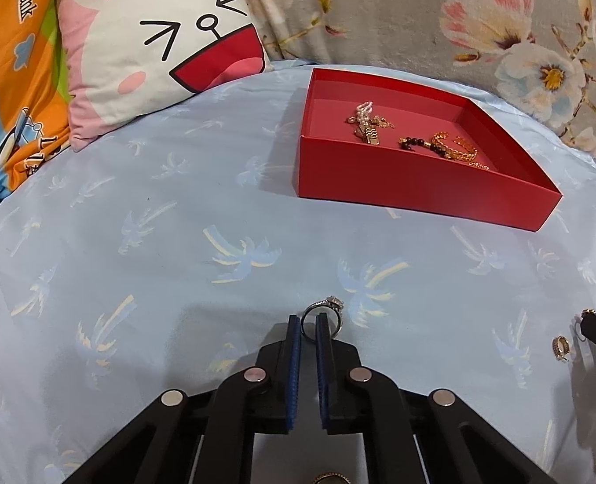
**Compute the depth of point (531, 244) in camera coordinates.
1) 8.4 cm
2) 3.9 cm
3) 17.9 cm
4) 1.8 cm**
3)

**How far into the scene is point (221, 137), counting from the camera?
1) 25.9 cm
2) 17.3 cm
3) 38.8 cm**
1)

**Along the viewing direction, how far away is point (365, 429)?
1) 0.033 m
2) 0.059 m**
2)

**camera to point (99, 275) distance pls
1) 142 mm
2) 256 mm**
1)

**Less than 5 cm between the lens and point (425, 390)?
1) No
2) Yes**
1)

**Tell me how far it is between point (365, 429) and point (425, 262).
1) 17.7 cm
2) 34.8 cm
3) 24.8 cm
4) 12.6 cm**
4)

